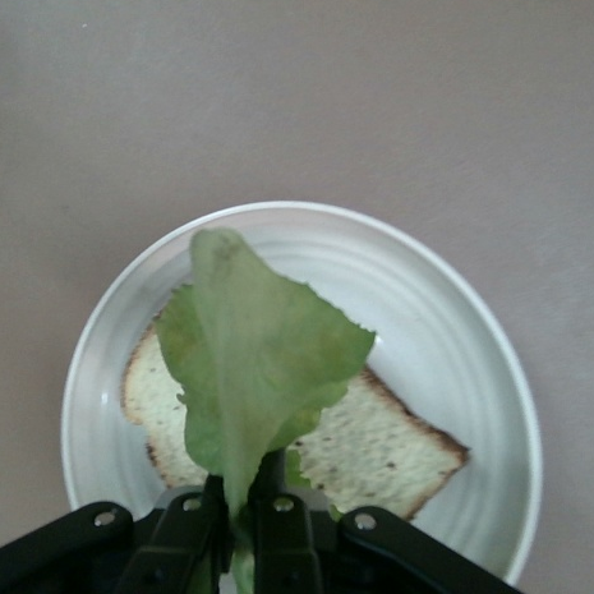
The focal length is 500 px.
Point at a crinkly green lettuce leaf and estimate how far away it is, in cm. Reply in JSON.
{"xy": [262, 354], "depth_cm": 12.9}
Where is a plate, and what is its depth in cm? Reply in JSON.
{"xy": [443, 354], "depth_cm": 19.8}
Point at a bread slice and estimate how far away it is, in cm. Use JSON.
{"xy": [369, 454], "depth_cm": 19.8}
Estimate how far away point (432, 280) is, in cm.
19.1
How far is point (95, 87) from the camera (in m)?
0.26
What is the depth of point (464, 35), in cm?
21.2
